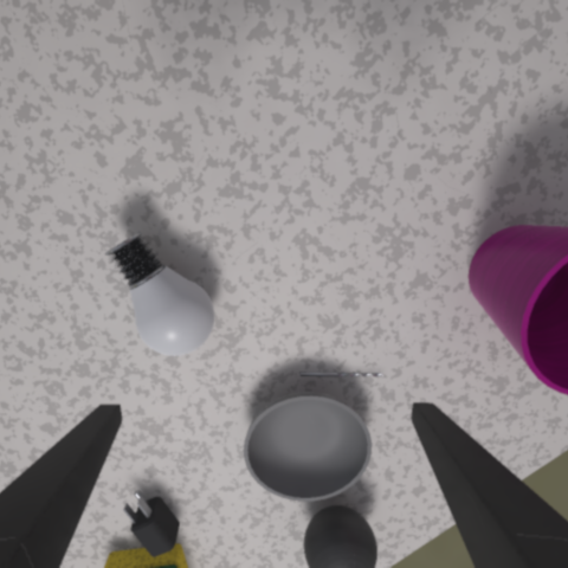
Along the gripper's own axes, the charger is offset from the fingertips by 87 millimetres to the left, 201 millimetres down and 131 millimetres forward.
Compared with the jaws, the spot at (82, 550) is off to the left.
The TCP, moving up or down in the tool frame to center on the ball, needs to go 197 millimetres down.
